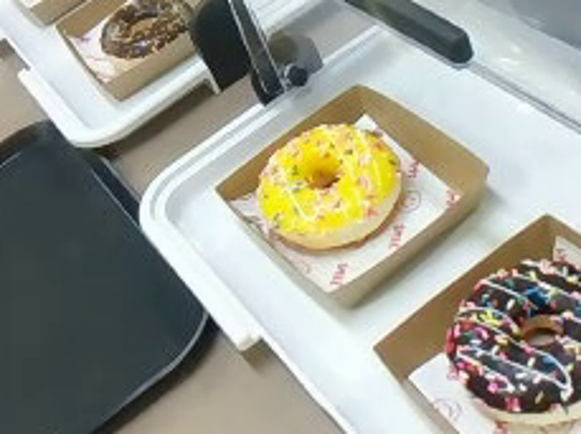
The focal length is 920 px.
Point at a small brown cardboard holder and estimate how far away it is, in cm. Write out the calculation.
Location: (455, 173)
Edge pixels: (278, 256), (429, 124)
Apparent size = √((429 - 278)² + (256 - 124)²) = 201 px
True size ≈ 13.0 cm
Depth = focal length × true size / apparent size = 920 × 13.0 / 201 = 59.5 cm
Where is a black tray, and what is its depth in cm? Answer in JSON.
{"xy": [11, 313], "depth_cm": 65.6}
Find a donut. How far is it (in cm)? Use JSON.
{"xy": [534, 348], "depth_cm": 43.5}
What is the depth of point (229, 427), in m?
0.521
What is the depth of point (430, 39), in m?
0.389
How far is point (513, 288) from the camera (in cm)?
46.8
